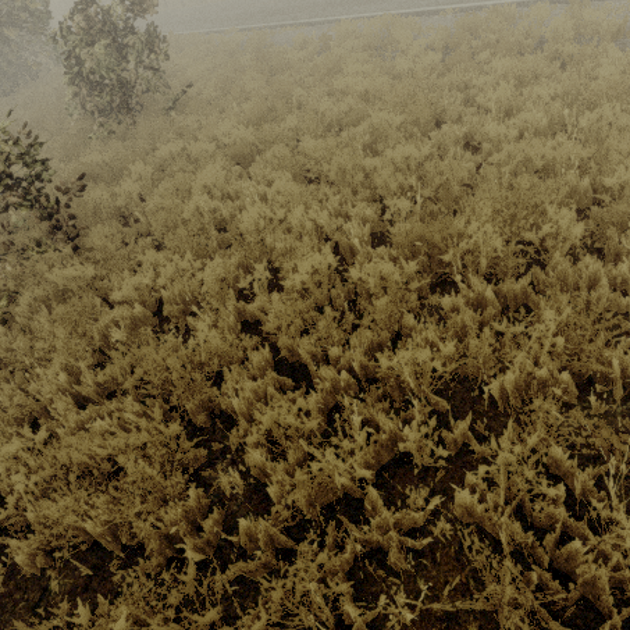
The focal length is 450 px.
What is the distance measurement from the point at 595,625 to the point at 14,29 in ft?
57.8

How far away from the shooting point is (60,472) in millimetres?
3714

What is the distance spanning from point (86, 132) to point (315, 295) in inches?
397

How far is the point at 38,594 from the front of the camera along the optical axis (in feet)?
11.6

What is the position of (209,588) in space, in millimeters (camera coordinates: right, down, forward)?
(-721, 1840, 3269)

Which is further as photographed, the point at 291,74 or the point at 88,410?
the point at 291,74

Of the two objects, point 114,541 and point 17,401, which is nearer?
point 114,541

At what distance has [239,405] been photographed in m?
3.90

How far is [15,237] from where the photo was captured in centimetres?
693

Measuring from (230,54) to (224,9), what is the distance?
1211 cm

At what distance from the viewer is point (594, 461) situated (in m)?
3.20

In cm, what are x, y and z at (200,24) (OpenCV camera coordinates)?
(-589, -1504, 2143)

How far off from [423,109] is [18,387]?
261 inches

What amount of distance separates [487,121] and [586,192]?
6.61 feet

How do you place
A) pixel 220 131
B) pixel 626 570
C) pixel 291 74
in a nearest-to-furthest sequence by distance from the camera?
pixel 626 570 → pixel 220 131 → pixel 291 74

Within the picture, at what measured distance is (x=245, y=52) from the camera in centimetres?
1360

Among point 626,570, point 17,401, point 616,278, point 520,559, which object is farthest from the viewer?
point 17,401

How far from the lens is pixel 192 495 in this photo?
337 centimetres

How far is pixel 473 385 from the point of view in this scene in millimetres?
3811

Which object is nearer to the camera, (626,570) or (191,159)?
(626,570)

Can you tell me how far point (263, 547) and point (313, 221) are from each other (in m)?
3.75

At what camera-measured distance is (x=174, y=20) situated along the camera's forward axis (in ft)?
82.8

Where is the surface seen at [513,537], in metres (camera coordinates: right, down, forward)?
(1.22, 1.34, 2.89)
